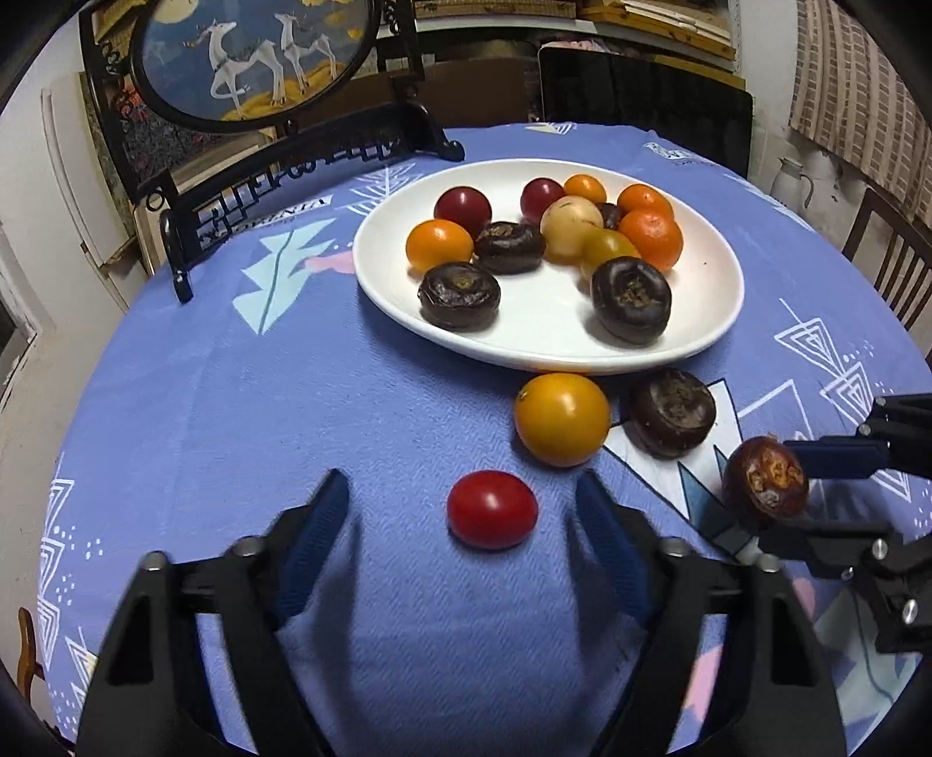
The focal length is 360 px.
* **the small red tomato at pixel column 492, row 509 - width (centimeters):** 3.2
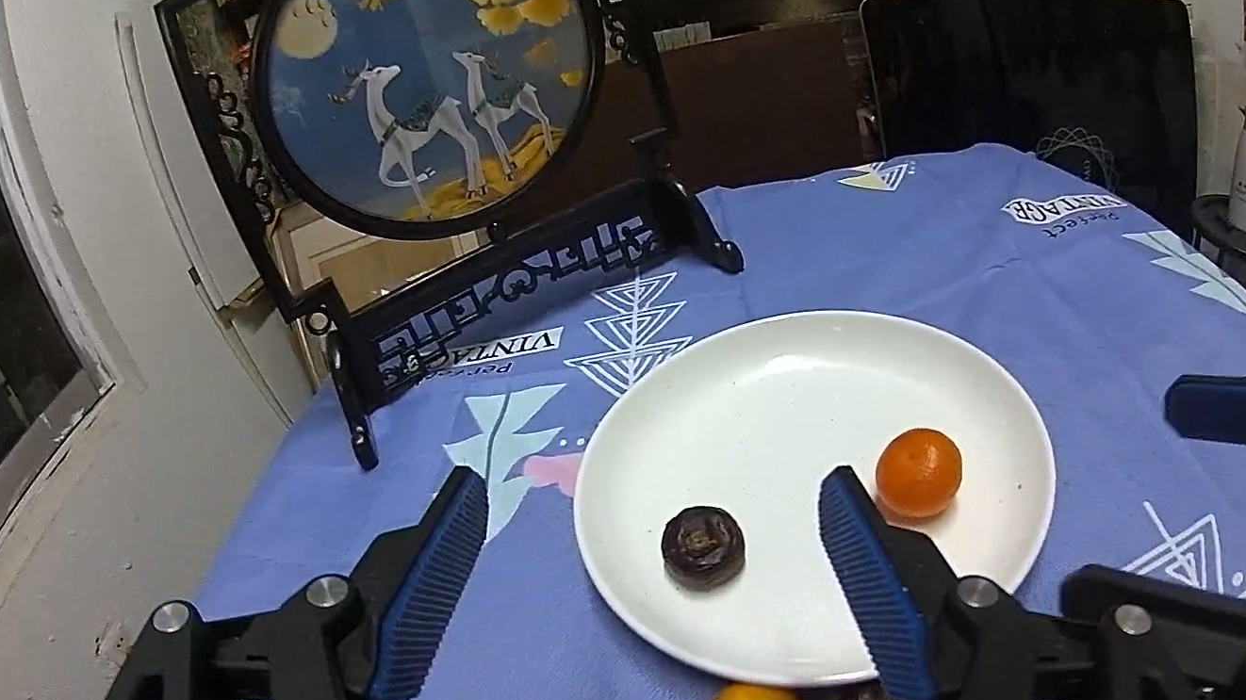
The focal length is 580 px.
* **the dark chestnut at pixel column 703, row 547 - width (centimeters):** 3.9
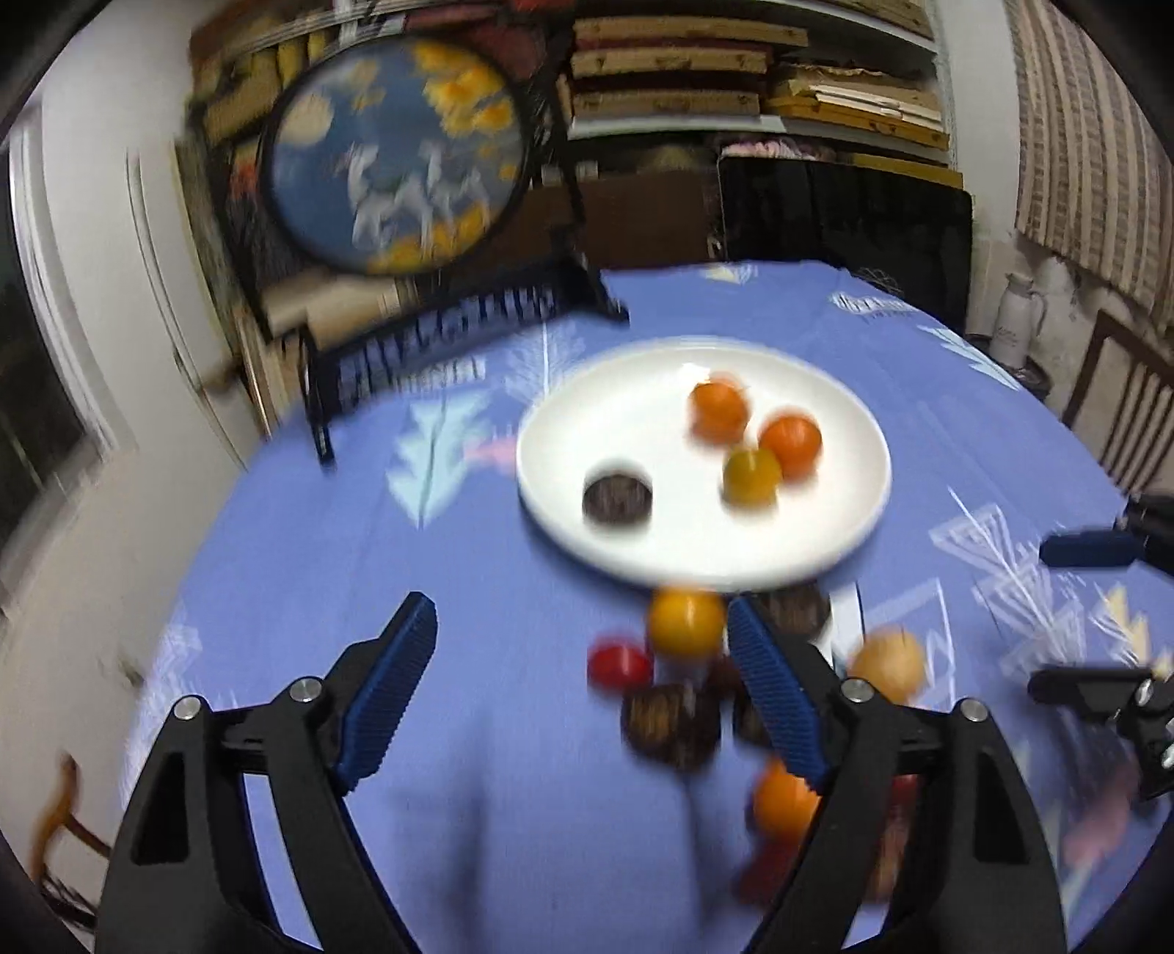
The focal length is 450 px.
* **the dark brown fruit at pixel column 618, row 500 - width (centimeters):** 4.0
